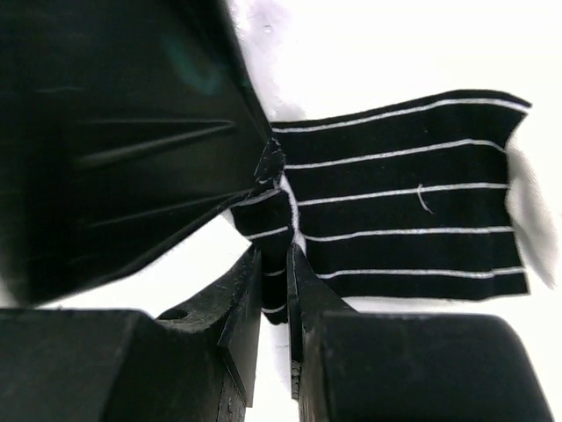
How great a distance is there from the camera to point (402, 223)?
14.4cm

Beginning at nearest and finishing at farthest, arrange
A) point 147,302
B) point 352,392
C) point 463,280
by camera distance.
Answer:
point 352,392 < point 463,280 < point 147,302

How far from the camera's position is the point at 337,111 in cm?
15.3

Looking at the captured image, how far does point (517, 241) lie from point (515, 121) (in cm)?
4.9

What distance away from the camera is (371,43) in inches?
5.91

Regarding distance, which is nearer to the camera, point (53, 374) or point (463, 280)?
point (53, 374)

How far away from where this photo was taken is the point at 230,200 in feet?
0.335

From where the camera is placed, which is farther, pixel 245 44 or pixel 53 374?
pixel 245 44

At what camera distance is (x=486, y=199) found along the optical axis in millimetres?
139

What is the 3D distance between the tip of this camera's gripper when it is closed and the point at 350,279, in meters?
0.034

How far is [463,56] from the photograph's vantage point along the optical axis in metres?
0.145

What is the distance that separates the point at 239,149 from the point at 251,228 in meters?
0.054

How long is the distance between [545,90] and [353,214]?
9.4 cm

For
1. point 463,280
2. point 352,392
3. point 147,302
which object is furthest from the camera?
point 147,302

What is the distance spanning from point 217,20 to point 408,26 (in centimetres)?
10.4

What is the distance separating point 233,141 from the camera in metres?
0.097

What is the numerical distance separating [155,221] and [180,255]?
0.284 feet

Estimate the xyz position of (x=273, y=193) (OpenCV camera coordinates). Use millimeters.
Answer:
(-6, -6, 144)

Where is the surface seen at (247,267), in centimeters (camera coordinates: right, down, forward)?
(-1.3, 1.9, 11.2)

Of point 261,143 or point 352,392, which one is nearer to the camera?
point 352,392

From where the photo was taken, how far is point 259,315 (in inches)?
4.96

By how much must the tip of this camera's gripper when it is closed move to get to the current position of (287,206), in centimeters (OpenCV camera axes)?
(0.5, -2.0, 0.1)

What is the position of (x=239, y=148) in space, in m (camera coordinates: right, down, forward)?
(-0.014, -0.018, 0.100)

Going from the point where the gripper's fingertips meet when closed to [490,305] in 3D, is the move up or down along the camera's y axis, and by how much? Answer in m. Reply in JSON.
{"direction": "down", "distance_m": 0.023}

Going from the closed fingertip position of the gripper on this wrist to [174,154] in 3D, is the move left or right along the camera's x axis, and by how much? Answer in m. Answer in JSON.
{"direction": "left", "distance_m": 0.023}

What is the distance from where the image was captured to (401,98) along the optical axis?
14.9 cm

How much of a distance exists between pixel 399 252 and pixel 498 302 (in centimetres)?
4.8
